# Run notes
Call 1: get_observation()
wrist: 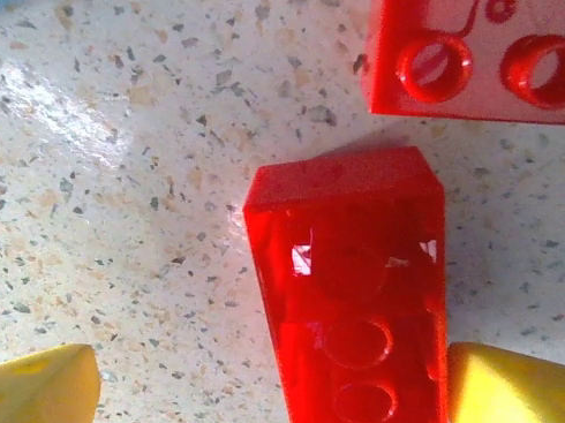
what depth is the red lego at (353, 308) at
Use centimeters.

About 8.3 cm.

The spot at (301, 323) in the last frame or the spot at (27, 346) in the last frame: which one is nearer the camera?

Closer: the spot at (301, 323) in the last frame

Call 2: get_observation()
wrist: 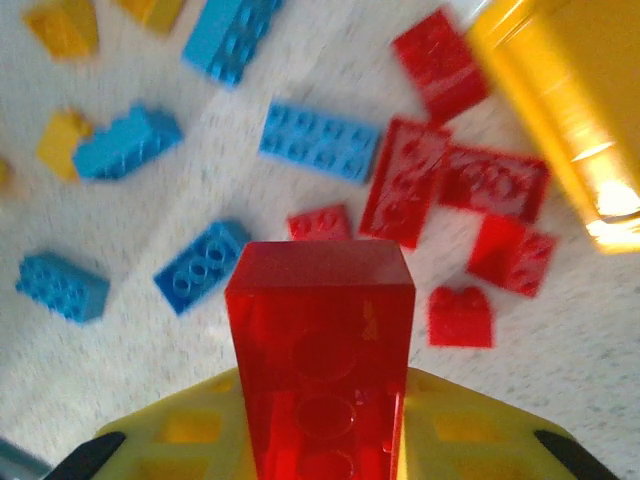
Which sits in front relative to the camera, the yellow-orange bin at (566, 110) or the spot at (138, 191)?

The yellow-orange bin at (566, 110) is nearer.

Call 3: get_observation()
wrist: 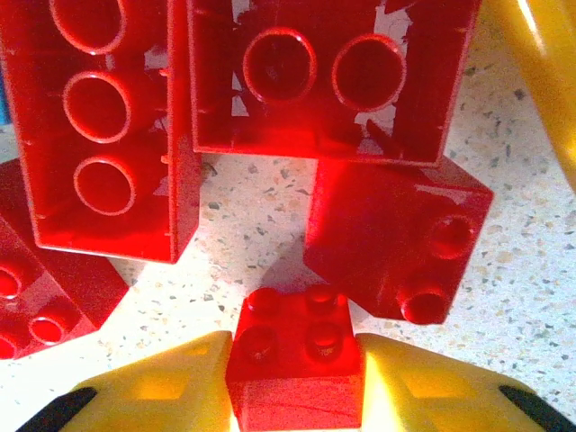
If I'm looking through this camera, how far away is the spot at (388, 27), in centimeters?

I'd estimate 7.6 cm.

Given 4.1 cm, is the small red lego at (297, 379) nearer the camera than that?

no

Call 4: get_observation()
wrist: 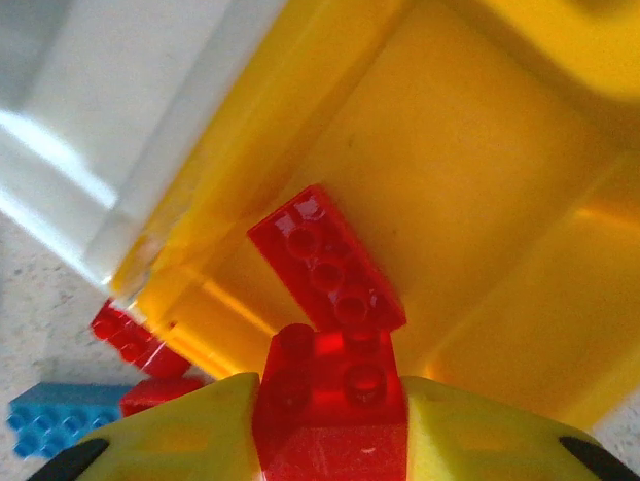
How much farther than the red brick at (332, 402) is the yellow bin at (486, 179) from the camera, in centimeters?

About 8.1 cm.

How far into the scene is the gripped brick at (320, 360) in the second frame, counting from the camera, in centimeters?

6.9 cm from the camera.

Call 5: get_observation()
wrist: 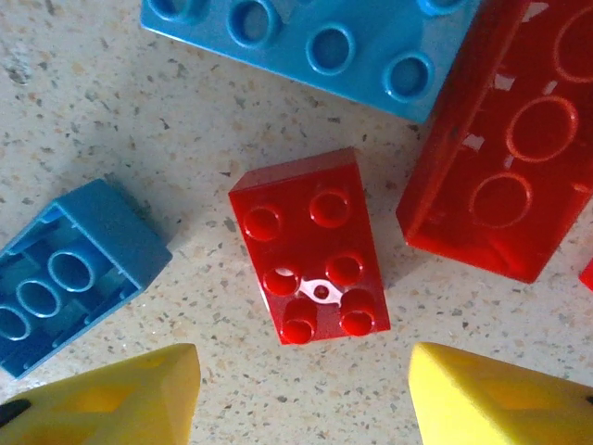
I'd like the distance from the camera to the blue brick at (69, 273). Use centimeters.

About 10.0 cm.

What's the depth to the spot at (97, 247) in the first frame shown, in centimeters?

About 10.7 cm.

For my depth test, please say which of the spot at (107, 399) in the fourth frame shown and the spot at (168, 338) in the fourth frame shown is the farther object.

The spot at (107, 399) in the fourth frame shown, I'd say.

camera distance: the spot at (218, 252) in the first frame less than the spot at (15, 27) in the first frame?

no

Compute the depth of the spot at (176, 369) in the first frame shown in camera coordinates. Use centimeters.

Its depth is about 12.4 cm.

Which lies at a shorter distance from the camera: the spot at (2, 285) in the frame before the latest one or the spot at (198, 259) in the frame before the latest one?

The spot at (198, 259) in the frame before the latest one is nearer the lens.

